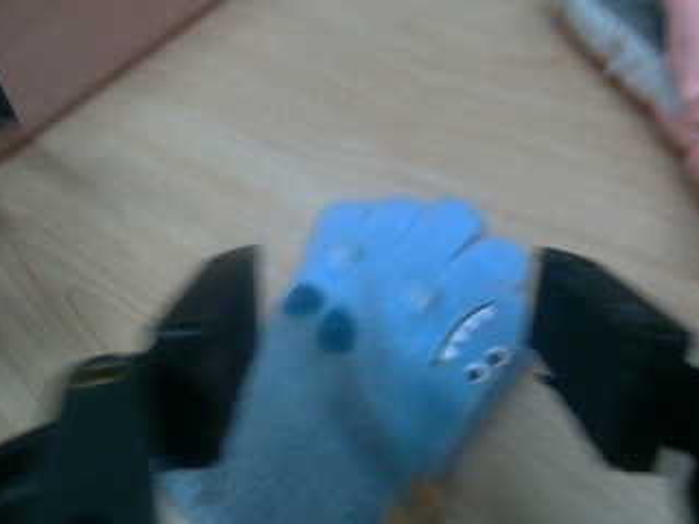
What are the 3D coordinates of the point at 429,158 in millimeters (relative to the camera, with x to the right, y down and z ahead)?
(35, -45, 208)

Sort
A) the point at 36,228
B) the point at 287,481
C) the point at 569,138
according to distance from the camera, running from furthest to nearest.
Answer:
the point at 36,228, the point at 569,138, the point at 287,481

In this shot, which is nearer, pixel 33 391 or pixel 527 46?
pixel 33 391

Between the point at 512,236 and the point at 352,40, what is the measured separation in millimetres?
161

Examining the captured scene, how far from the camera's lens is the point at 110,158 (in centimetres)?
24.6

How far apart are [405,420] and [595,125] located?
0.153 metres

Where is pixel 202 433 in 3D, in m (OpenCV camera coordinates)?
(-0.022, 0.025, 0.069)

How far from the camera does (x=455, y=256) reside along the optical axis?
167 mm

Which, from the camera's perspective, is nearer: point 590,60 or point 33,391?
point 33,391

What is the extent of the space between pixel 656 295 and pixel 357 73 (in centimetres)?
17.7

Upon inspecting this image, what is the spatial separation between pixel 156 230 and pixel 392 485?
14.8 centimetres

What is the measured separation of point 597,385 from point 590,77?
7.67 inches

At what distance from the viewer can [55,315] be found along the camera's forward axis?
0.631 ft

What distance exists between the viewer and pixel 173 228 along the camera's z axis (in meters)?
0.210

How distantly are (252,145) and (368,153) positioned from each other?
0.059 metres

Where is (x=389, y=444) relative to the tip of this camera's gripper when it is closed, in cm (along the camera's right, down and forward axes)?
(0.3, 4.3, 2.0)

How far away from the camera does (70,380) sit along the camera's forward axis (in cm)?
6.3

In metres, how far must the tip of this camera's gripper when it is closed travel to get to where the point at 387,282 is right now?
0.050

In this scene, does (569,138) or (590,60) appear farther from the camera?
(590,60)

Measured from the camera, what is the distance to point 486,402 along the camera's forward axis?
0.141 m

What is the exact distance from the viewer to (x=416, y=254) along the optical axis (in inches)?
6.63

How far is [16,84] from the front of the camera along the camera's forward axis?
0.808 feet

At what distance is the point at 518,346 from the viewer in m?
0.145

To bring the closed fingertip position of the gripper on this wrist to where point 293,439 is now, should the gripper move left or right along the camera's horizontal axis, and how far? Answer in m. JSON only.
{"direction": "left", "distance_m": 0.024}

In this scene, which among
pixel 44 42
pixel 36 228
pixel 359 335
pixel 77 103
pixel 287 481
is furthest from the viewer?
pixel 77 103

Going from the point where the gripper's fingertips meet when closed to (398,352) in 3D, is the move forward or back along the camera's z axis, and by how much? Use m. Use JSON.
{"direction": "forward", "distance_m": 0.035}

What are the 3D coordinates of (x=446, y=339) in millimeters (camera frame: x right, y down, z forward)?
(30, 24, 148)
